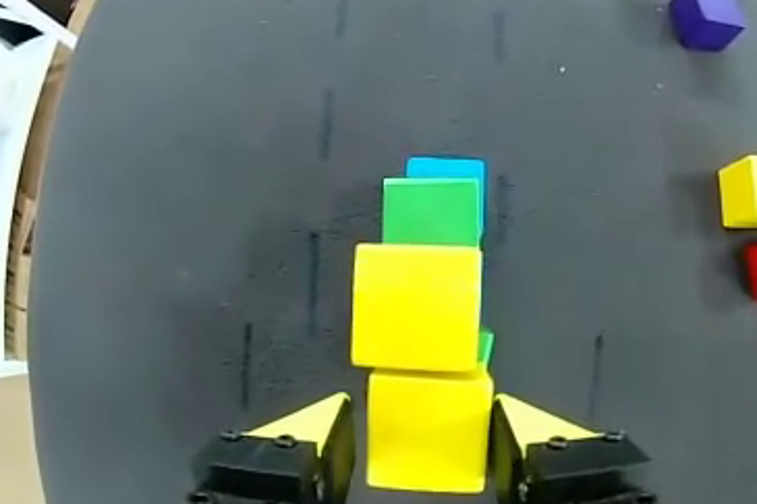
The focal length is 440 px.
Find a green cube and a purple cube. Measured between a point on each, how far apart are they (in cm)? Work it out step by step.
Green cube: pixel (426, 210), depth ≈ 13.6 cm
Purple cube: pixel (706, 13), depth ≈ 16.8 cm
Difference across the image ≈ 18.0 cm
Depth difference = 16.8 - 13.6 = 3.2 cm
Total distance = √(difference across the image² + depth difference²) = √(18.0² + 3.2²) = 18.3 cm
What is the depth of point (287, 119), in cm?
20.7
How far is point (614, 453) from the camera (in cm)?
7.0
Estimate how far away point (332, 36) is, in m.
0.21
